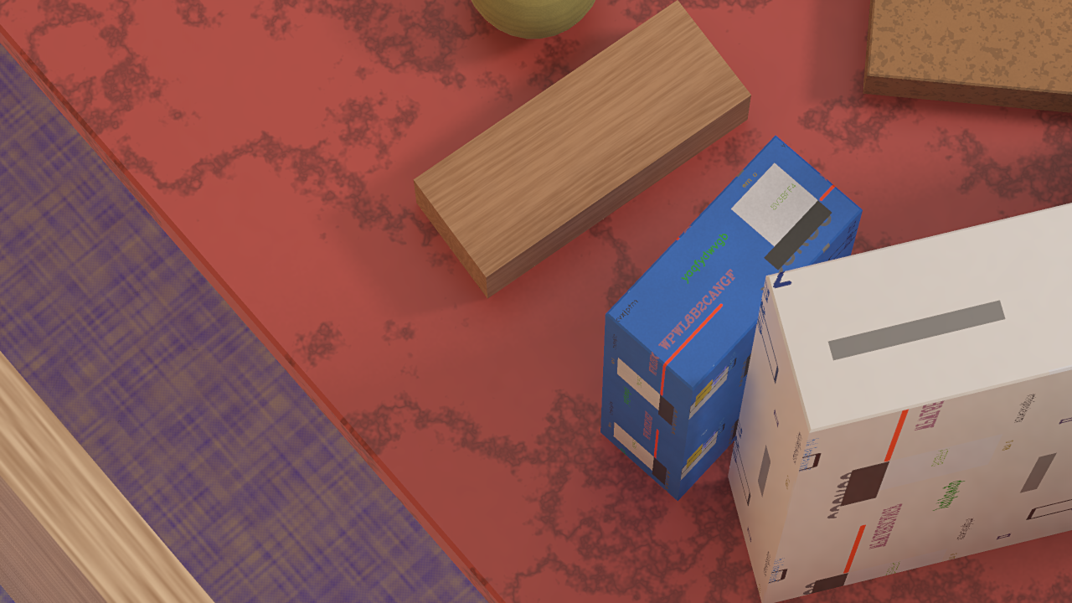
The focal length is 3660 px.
Prompt: For this image, determine the depth of point (662, 480).
A: 52 cm
B: 144 cm
C: 103 cm
D: 73 cm
Response: B

Prompt: Can you tell how far point (1041, 512) is from the camera?
A: 140 cm
B: 200 cm
Response: A

Prompt: So how far away from us is the box at pixel (712, 314) in this picture?
A: 1210 cm
B: 574 cm
C: 272 cm
D: 129 cm
Response: D

Prompt: What's the camera depth reading for the block at pixel (582, 148)?
A: 146 cm
B: 68 cm
Response: A

Prompt: What is the depth value of point (352, 396)?
A: 228 cm
B: 353 cm
C: 147 cm
D: 95 cm
Response: C

Prompt: Is the distance from the camera to point (852, 135) smaller than the distance from the camera to point (780, 507)?
A: No
B: Yes
Response: A

Prompt: Could you work out the distance between the box at pixel (712, 314) and the block at pixel (582, 148)?
A: 11 cm
B: 7 cm
C: 19 cm
Response: C

Prompt: How far from the camera would you say point (681, 122) is?
A: 147 cm
B: 70 cm
C: 33 cm
Response: A

